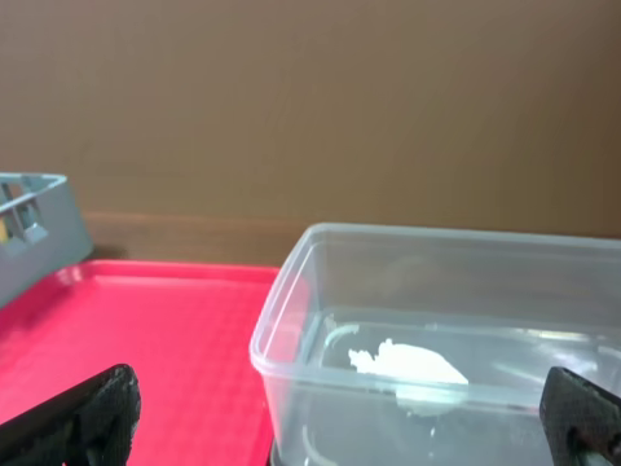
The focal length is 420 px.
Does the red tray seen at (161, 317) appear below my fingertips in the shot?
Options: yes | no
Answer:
no
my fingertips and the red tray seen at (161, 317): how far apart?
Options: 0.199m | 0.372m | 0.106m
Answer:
0.372m
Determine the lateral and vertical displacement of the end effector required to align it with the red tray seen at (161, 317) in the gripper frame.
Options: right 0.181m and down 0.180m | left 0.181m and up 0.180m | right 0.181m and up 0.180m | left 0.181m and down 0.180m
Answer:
left 0.181m and down 0.180m
